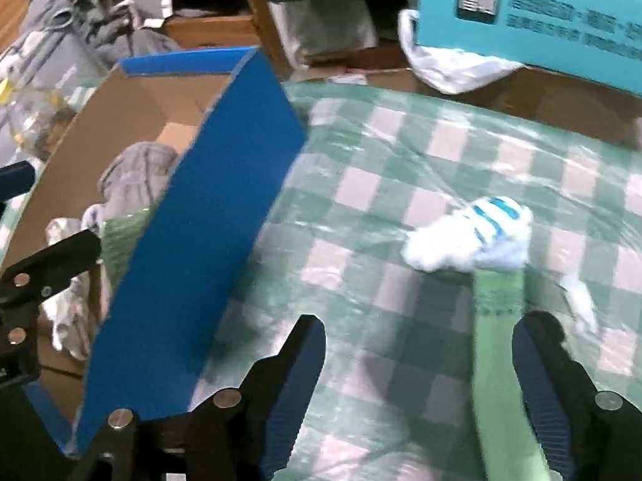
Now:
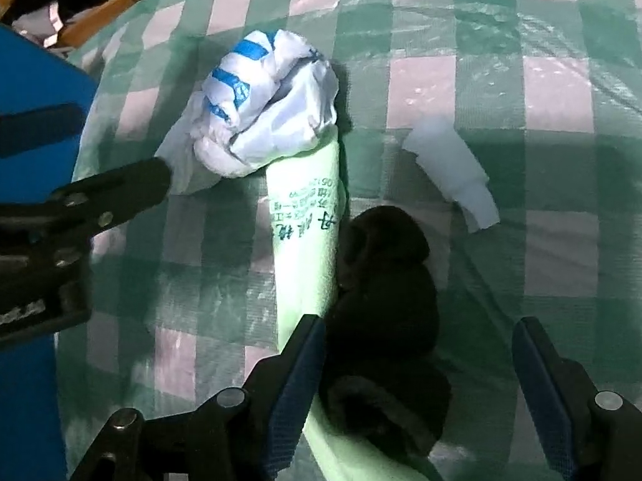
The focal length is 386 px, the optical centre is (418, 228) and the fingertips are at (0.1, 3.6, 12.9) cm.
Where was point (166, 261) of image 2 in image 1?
[380, 306]
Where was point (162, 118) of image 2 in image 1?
[382, 202]
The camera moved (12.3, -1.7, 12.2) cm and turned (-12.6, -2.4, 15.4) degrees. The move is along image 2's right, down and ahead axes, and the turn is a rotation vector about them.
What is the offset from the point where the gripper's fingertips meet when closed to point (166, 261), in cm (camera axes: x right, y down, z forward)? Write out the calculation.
Match in image 1: (380, 306)
Lens distortion: too large to triangulate
Depth by eye ~ 16.9 cm
Right of the camera ~ -13.2 cm
Down from the camera ~ 1.8 cm
From the fingertips = (right, down, depth) - fingertips = (-13.2, 1.8, 16.9) - (0.1, 3.6, 12.9) = (-13.3, -1.8, 4.0) cm
If I closed now, would that point be between the fingertips? no
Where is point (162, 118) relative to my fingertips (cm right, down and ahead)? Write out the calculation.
Match in image 1: (382, 202)
Lens distortion: too large to triangulate
Depth by eye ~ 18.4 cm
Right of the camera ~ -15.1 cm
Down from the camera ~ -6.5 cm
From the fingertips = (right, down, depth) - fingertips = (-15.1, -6.5, 18.4) - (0.1, 3.6, 12.9) = (-15.2, -10.1, 5.5) cm
If I closed now, would that point be between the fingertips? no
